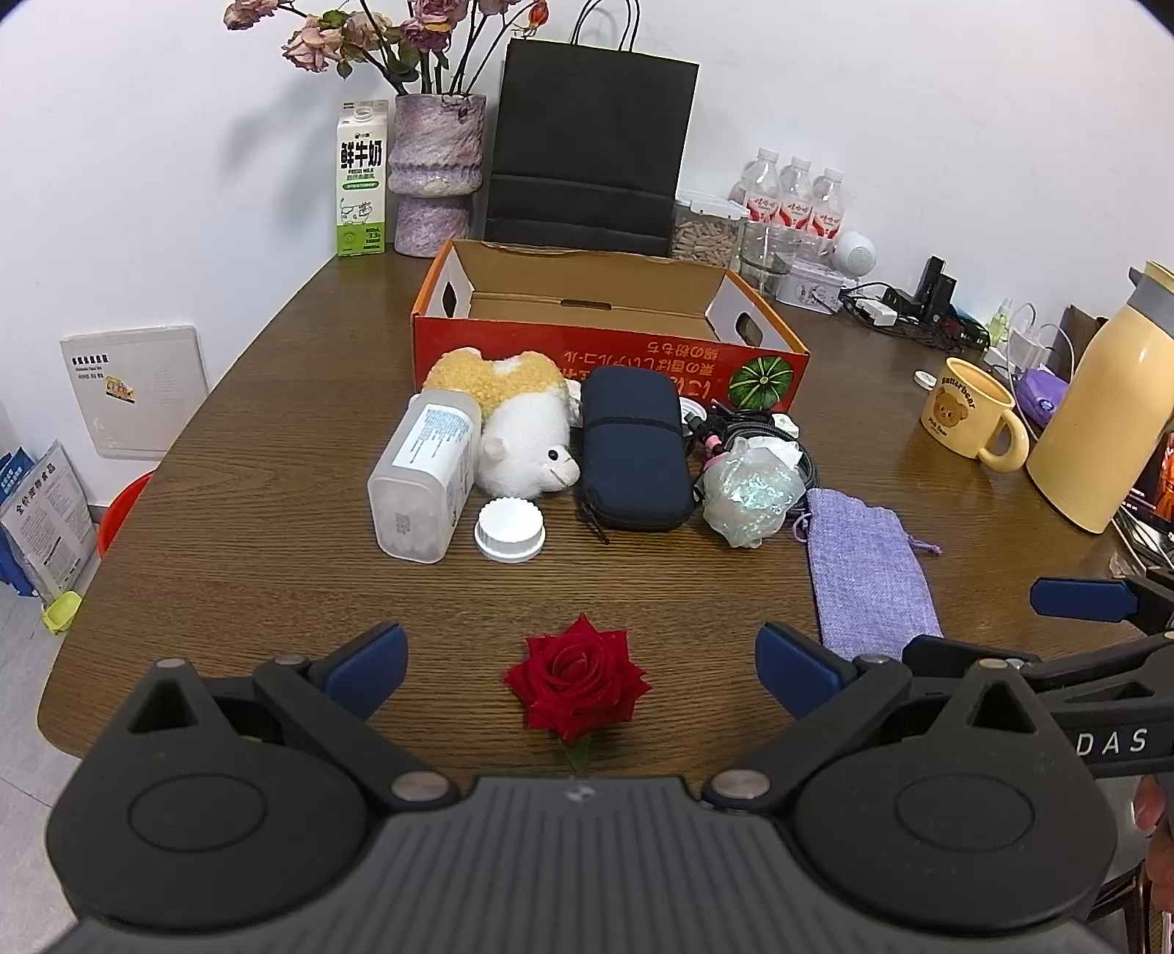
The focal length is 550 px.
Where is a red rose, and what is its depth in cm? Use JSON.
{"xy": [577, 684], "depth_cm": 22.0}
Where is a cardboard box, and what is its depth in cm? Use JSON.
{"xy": [695, 323], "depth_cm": 61.8}
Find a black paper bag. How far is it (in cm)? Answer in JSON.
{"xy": [593, 124], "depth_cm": 60.4}
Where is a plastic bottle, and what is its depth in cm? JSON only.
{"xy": [797, 197], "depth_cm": 74.2}
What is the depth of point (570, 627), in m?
0.26
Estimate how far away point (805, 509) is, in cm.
37.2
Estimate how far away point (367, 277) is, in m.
0.63
